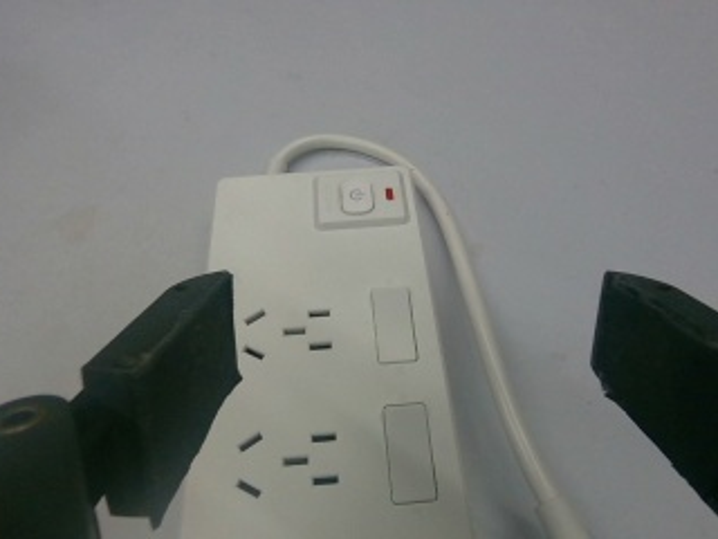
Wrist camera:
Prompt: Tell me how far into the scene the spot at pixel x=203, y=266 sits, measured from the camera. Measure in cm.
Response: 21.9

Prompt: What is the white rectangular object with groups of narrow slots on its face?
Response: A power strip.

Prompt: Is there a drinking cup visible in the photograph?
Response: No, there is not.

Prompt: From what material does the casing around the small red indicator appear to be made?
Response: It appears to be made of white plastic.

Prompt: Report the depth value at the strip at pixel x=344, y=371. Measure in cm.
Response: 16.6

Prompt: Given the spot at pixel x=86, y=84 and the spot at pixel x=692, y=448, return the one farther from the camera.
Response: spot at pixel x=86, y=84

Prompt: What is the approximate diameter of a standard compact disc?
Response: About 12 centimetres.

